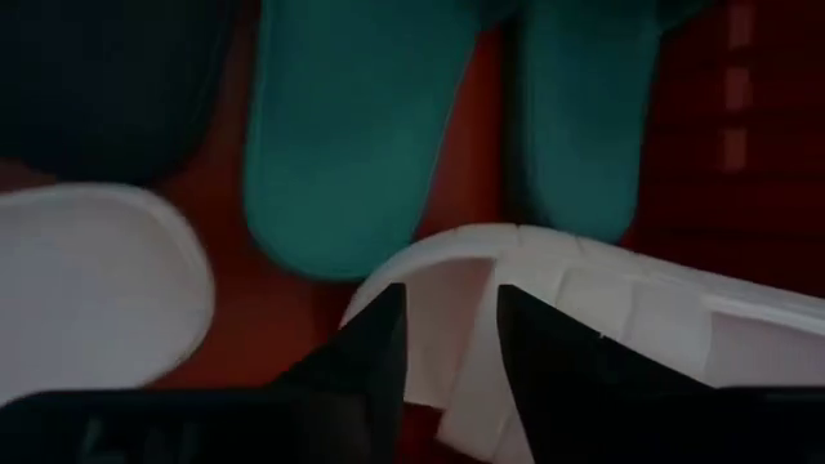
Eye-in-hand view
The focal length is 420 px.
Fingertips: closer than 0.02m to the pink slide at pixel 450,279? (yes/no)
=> No.
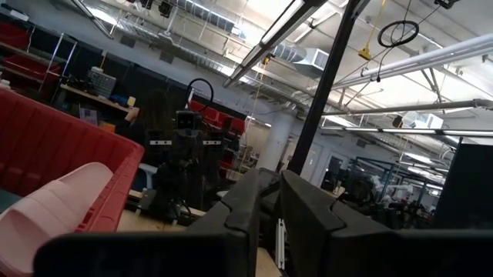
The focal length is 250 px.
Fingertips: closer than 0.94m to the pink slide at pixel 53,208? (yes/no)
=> Yes.
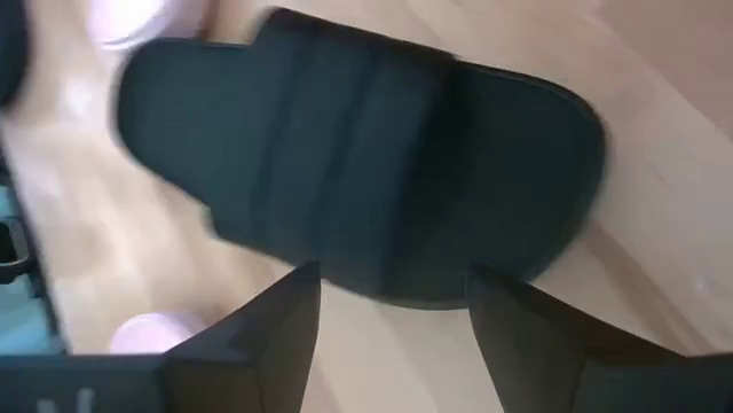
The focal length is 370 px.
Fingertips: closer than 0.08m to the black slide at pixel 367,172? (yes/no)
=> Yes.
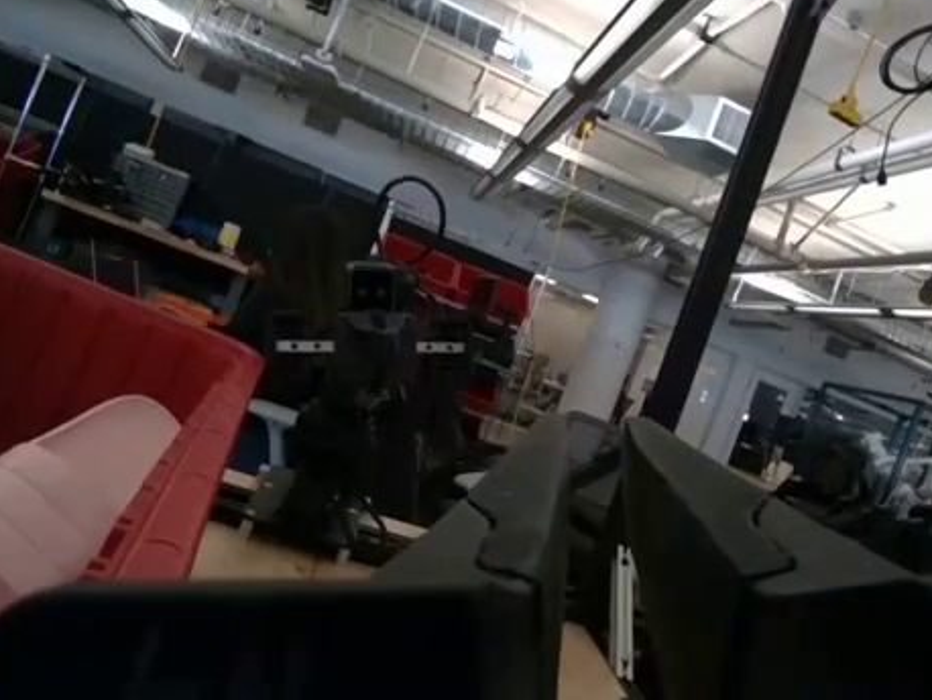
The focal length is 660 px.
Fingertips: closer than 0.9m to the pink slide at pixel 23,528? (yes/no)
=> Yes.
